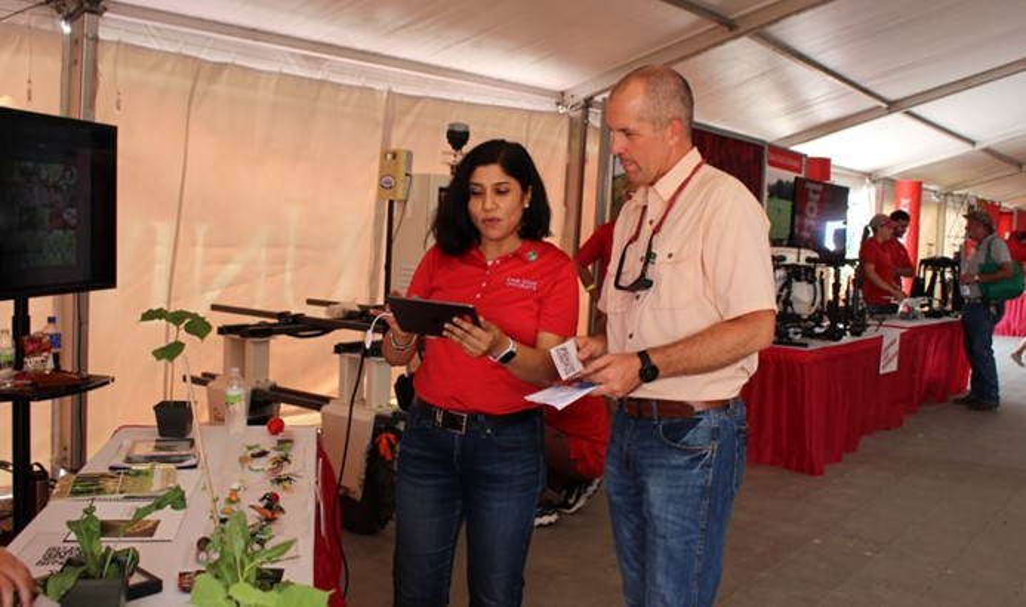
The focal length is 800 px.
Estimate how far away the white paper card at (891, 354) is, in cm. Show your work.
Opposite edges: (891, 328), (888, 373)
True size ≈ 31.2 cm
Size in the image = √((891 − 888)² + (373 − 328)²) = 45 px
Depth = focal length × true size ÷ size in the image = 800 × 31.2 ÷ 45 = 554.7 cm
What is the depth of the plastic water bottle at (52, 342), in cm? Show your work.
Opposite edges: (49, 315), (59, 370)
True size ≈ 19.7 cm
Size in the image = √((59 − 49)² + (370 − 315)²) = 56 px
Depth = focal length × true size ÷ size in the image = 800 × 19.7 ÷ 56 = 281.4 cm
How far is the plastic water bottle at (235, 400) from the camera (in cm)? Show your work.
Opposite edges: (235, 367), (235, 433)
True size ≈ 19.1 cm
Size in the image = 433 − 367 = 66 px
Depth = focal length × true size ÷ size in the image = 800 × 19.1 ÷ 66 = 231.5 cm
